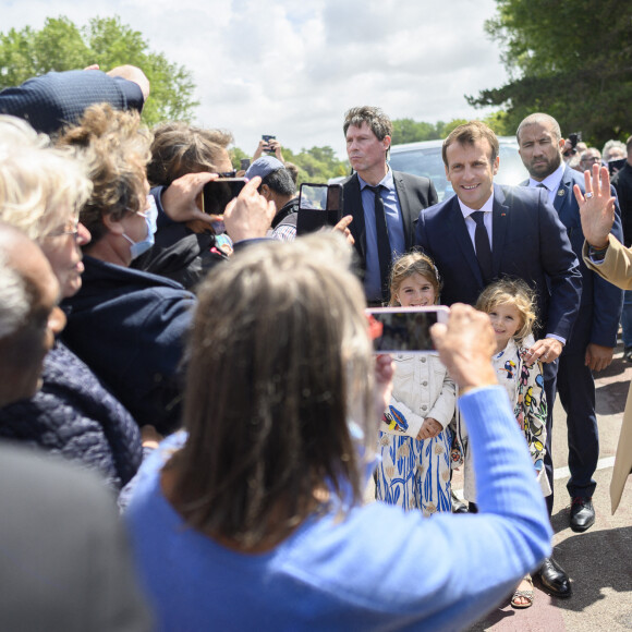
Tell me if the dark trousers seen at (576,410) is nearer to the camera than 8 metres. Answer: yep
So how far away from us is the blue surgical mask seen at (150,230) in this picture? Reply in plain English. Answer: The camera sees the blue surgical mask seen at (150,230) at a depth of 2.45 metres.
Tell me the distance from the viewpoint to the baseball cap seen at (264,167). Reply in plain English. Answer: The baseball cap seen at (264,167) lies at roughly 4.08 metres from the camera.
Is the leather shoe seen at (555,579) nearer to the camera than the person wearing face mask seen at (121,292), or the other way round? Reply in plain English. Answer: Of the leather shoe seen at (555,579) and the person wearing face mask seen at (121,292), the one nearer the lens is the person wearing face mask.
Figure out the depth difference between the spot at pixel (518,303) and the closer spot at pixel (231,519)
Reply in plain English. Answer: Relative to the camera, the spot at pixel (518,303) is deeper than the spot at pixel (231,519) by 1.60 metres.
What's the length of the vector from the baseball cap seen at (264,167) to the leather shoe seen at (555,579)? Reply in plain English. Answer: Taking depth into account, the baseball cap seen at (264,167) and the leather shoe seen at (555,579) are 1.91 metres apart.
